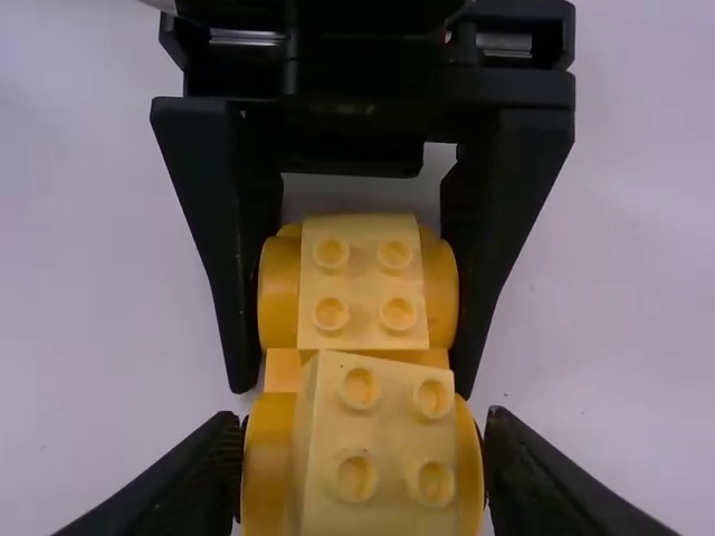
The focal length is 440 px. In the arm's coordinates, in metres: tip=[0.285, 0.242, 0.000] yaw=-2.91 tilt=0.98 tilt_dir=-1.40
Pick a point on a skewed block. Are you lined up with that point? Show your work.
Skewed block: pixel (380, 448)
Where the gripper would land if it went straight down: (362, 433)
Error right in the picture ≈ 0.003 m
Error up in the picture ≈ -0.004 m
Picture right, in the arm's axes = (cos(yaw), sin(yaw)) = (cos(-2.91), sin(-2.91)) = (-0.973, -0.230)
Picture up, in the arm's axes = (-sin(yaw), cos(yaw)) = (0.230, -0.973)
Move = error right * picture right + error up * picture up = 0.003 * (-0.973, -0.230) + (-0.004) * (0.230, -0.973) = (-0.004, 0.003) m
Goal = tip + move = (0.285, 0.242) + (-0.004, 0.003) = (0.281, 0.245) m
Length of the move = sqrt((-0.004)^2 + 0.003^2) = 0.005 m
Lined up (within 0.02 m)? 0.005 < 0.02, so yes
